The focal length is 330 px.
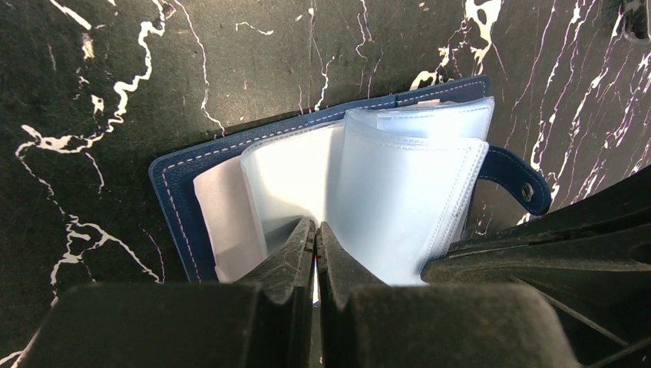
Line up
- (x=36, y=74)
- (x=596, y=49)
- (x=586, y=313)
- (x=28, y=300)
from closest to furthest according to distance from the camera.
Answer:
(x=36, y=74) < (x=28, y=300) < (x=586, y=313) < (x=596, y=49)

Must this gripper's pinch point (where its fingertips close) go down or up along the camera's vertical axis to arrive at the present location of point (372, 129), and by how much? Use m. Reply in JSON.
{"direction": "up", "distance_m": 0.039}

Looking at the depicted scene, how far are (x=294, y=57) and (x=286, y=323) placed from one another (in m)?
0.098

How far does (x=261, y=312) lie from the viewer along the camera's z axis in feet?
0.121

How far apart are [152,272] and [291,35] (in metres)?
0.100

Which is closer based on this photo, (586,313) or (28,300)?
(28,300)

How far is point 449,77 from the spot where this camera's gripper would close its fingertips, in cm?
10.1

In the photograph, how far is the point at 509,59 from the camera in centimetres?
18.6

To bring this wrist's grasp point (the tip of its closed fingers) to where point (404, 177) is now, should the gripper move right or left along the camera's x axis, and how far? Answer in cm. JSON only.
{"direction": "right", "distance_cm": 3.5}

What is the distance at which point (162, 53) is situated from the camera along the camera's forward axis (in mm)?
97

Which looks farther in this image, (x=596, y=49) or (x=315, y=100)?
(x=596, y=49)

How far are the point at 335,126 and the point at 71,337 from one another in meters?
0.117

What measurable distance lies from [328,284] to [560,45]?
0.756ft

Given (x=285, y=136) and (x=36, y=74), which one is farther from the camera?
(x=285, y=136)

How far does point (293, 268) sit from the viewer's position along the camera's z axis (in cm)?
8.9

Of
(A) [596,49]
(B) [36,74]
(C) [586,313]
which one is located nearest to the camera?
(B) [36,74]

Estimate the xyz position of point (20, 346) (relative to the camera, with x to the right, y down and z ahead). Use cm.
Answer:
(-9.9, 5.3, 10.8)

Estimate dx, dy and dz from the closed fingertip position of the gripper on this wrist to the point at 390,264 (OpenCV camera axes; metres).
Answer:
(0.035, 0.018, 0.003)

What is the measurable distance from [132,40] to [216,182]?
5.1cm

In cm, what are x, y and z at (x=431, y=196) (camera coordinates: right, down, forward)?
(4.5, 0.4, 13.3)

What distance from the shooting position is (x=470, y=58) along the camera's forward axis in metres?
0.169

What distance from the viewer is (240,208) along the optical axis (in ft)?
0.429

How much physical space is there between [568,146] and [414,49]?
21.4 centimetres

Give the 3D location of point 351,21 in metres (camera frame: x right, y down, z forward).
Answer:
(0.012, -0.063, 0.125)

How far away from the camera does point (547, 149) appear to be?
0.258 metres

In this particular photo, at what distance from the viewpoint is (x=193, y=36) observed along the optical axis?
0.326ft

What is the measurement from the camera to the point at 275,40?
113mm
